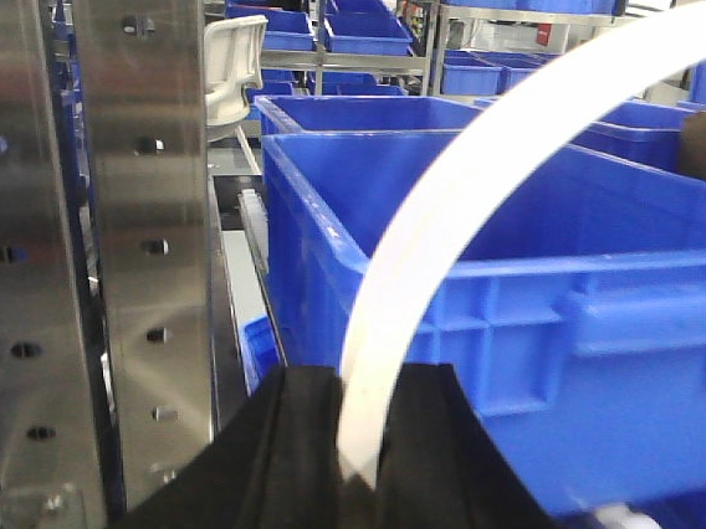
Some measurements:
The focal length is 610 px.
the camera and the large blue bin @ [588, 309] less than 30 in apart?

yes

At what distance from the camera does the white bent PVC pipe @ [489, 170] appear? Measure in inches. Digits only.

3.9

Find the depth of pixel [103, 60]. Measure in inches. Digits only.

9.1

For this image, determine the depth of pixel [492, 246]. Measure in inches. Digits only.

28.8

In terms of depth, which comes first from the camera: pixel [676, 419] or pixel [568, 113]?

pixel [568, 113]

